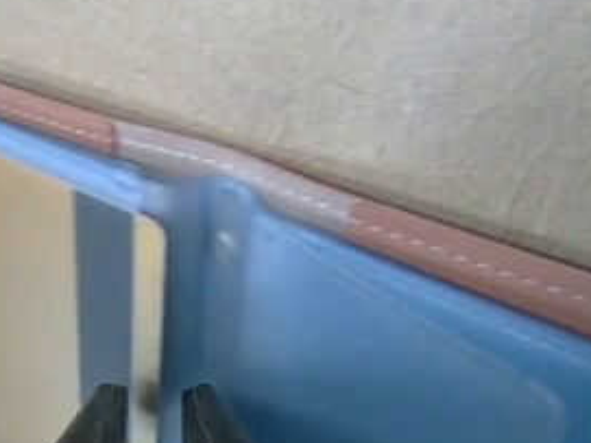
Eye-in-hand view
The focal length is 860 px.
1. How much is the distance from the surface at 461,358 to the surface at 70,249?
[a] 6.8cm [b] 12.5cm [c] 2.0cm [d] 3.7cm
a
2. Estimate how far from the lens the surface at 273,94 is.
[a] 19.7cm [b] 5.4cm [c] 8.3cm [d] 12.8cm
d
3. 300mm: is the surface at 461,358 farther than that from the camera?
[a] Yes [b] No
b
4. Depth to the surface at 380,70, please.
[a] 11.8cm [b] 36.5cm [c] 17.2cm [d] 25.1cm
a
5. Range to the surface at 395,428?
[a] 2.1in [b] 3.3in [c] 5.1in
c
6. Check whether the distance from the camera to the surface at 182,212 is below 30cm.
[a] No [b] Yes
b
